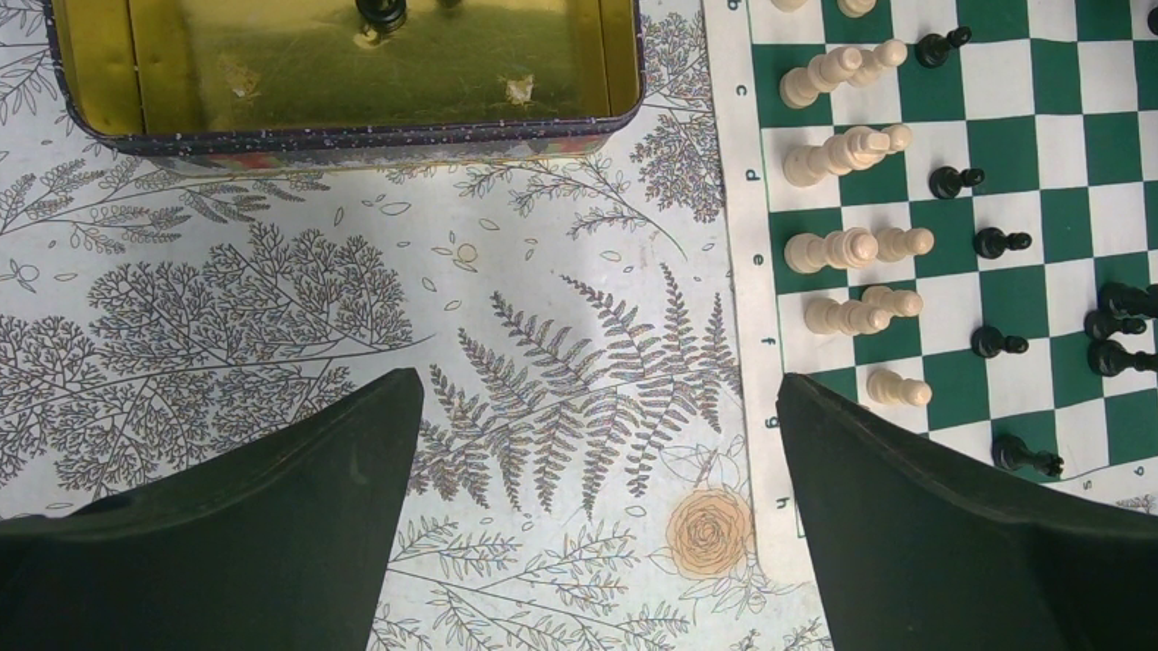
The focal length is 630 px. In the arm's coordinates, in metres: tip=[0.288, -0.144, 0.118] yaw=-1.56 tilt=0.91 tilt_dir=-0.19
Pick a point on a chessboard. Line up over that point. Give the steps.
Chessboard: at (1072, 104)
Spot straight below the gripper: (537, 354)
Gap right in the image ≈ 0.272 m
Gap up in the image ≈ 0.124 m
Image right, in the arm's axes = (cos(yaw), sin(yaw)) = (cos(-1.56), sin(-1.56)) = (0.011, -1.000)
Image up, in the arm's axes = (-sin(yaw), cos(yaw)) = (1.000, 0.011)
Move = gap right × image right + gap up × image up = 0.272 × (0.011, -1.000) + 0.124 × (1.000, 0.011) = (0.127, -0.271) m
Goal = tip + move = (0.288, -0.144) + (0.127, -0.271) = (0.415, -0.415) m
Length of the move = √(0.127² + (-0.271)²) = 0.299 m
Lined up to begin with (within 0.02 m)? 0.299 ≥ 0.02, so no
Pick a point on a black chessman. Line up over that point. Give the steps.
Black chessman: at (1111, 358)
Spot straight below the gripper: (537, 354)
Gap right in the image ≈ 0.292 m
Gap up in the image ≈ -0.005 m
Image right, in the arm's axes = (cos(yaw), sin(yaw)) = (cos(-1.56), sin(-1.56)) = (0.011, -1.000)
Image up, in the arm's axes = (-sin(yaw), cos(yaw)) = (1.000, 0.011)
Move = gap right × image right + gap up × image up = 0.292 × (0.011, -1.000) + (-0.005) × (1.000, 0.011) = (-0.002, -0.292) m
Goal = tip + move = (0.288, -0.144) + (-0.002, -0.292) = (0.286, -0.436) m
Length of the move = √((-0.002)² + (-0.292)²) = 0.292 m
Lined up to begin with (within 0.02 m)? 0.292 ≥ 0.02, so no
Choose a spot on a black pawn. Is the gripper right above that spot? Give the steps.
Black pawn: at (934, 46)
Spot straight below the gripper: (537, 354)
Gap right in the image ≈ 0.182 m
Gap up in the image ≈ 0.141 m
Image right, in the arm's axes = (cos(yaw), sin(yaw)) = (cos(-1.56), sin(-1.56)) = (0.011, -1.000)
Image up, in the arm's axes = (-sin(yaw), cos(yaw)) = (1.000, 0.011)
Move = gap right × image right + gap up × image up = 0.182 × (0.011, -1.000) + 0.141 × (1.000, 0.011) = (0.143, -0.180) m
Goal = tip + move = (0.288, -0.144) + (0.143, -0.180) = (0.431, -0.324) m
Length of the move = √(0.143² + (-0.180)²) = 0.230 m
Lined up (within 0.02 m)? 0.230 ≥ 0.02, so no
